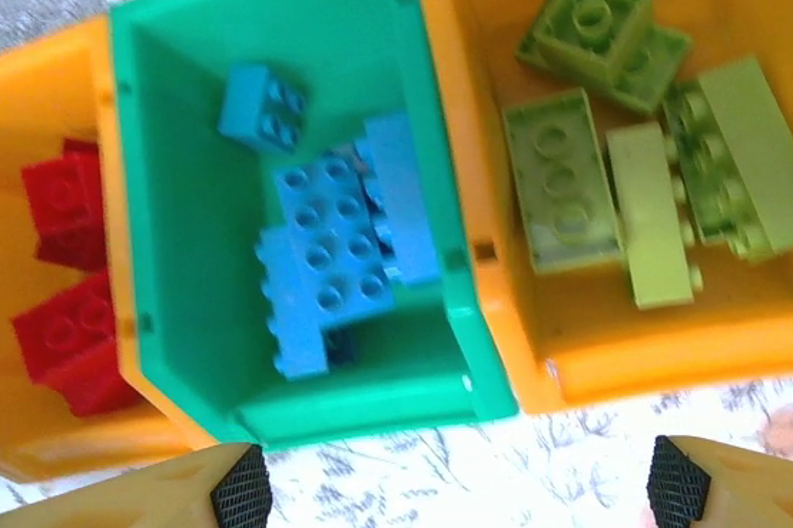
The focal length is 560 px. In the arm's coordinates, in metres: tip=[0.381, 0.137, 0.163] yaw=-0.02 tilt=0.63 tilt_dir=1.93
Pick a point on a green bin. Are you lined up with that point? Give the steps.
Green bin: pixel (176, 397)
Spot straight below the gripper: (533, 397)
Gap right in the image ≈ -0.126 m
Gap up in the image ≈ 0.000 m
Image right, in the arm's axes = (cos(yaw), sin(yaw)) = (cos(-0.02), sin(-0.02)) = (1.000, -0.020)
Image up, in the arm's axes = (-sin(yaw), cos(yaw)) = (0.020, 1.000)
Move = gap right × image right + gap up × image up = -0.126 × (1.000, -0.020) + 0.000 × (0.020, 1.000) = (-0.126, 0.003) m
Target = tip + move = (0.381, 0.137) + (-0.126, 0.003) = (0.255, 0.140) m
Length of the move = √((-0.126)² + 0.003²) = 0.126 m
Lined up (within 0.02 m)? 0.126 ≥ 0.02, so no
